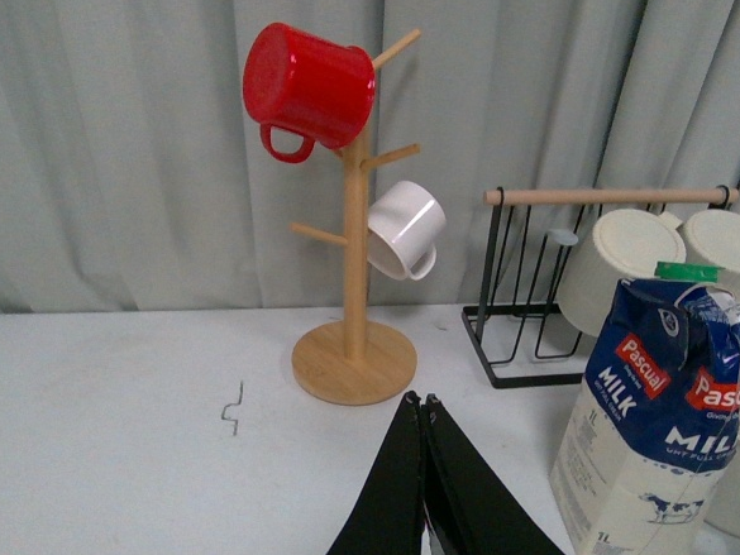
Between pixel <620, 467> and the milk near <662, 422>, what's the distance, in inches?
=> 1.8 inches
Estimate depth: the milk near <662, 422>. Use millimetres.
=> 262 millimetres
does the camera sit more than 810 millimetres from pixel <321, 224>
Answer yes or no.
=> No
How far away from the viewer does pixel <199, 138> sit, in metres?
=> 0.465 metres
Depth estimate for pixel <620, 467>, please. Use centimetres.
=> 29.0 centimetres
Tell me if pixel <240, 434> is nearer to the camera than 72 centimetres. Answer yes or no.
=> Yes
